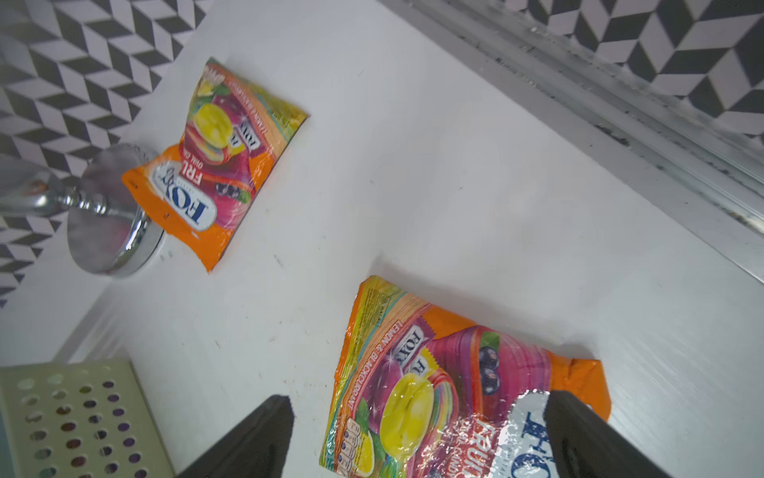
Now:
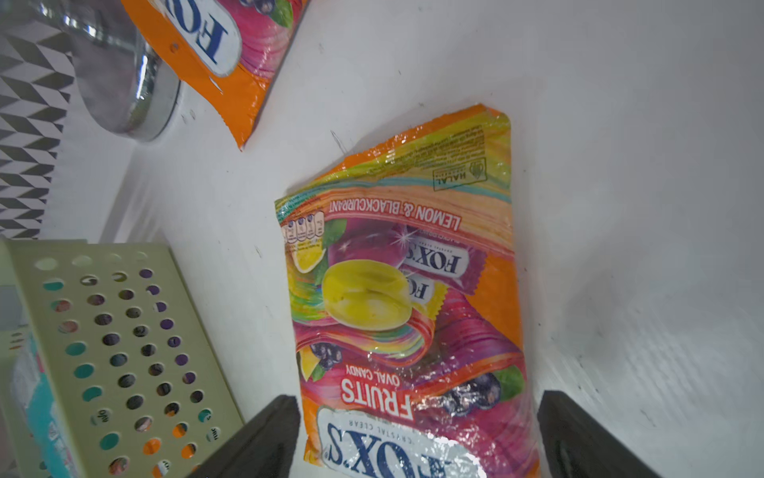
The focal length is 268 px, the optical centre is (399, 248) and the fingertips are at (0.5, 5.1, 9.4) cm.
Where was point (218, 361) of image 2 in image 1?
[168, 457]
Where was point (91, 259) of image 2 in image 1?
[62, 376]
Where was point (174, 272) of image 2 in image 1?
[132, 380]
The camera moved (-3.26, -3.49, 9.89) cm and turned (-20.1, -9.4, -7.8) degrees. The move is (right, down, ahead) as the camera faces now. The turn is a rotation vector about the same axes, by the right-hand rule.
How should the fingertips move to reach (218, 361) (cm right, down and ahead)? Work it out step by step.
Same point in image 1: (168, 457)
Lens distortion: small, but non-square pixels can throw off triangulation
Depth by eye: about 22.2 cm
Right of the camera: about -15.2 cm
Down from the camera: about 8.8 cm
From the fingertips = (right, down, depth) - fingertips = (-15.2, 8.8, 22.2) - (0.5, 5.1, 9.4) = (-15.7, 3.7, 12.8) cm
Between the fingers? no
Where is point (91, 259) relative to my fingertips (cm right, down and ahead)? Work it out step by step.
Same point in image 1: (62, 376)
Lens distortion: small
Corrected for the turn = (62, 376) rotated by (20.1, 9.4, 7.8) degrees = (167, 229)
Parallax in x = 167 - 91 = 76 px
Pixels from centre = 167 - 399 = -232 px
Depth = (focal length * move right - pixels from centre * move ahead) / parallax = (268 * (-3.26) - (-232) * 9.89) / 76 = (-873.68 - (-2294.48)) / 76 = 1420.8 / 76 = 18.7 cm
Right of the camera: about -21.7 cm
Down from the camera: about 0.7 cm
From the fingertips = (right, down, depth) - fingertips = (-21.7, 0.7, 18.7) - (0.5, 5.1, 9.4) = (-22.2, -4.4, 9.3) cm
Between the fingers? no
